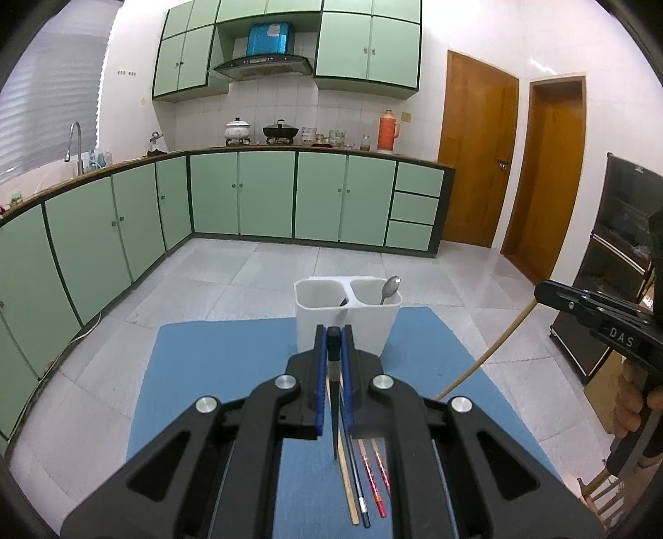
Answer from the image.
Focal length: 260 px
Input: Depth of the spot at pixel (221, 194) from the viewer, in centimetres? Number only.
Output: 184.7
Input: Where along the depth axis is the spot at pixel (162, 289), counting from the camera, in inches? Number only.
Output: 51.6
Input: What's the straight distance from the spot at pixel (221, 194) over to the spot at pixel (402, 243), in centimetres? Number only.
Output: 151.3
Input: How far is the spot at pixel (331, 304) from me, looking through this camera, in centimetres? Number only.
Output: 38.3
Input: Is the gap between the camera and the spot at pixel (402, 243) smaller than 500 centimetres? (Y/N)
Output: Y
